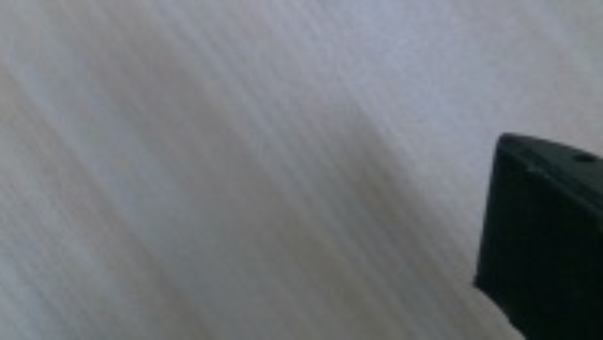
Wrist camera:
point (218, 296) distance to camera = 14.3 centimetres.
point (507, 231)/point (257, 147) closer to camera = Point (507, 231).
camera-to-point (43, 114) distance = 13.3 centimetres.
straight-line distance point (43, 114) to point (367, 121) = 6.3 centimetres.
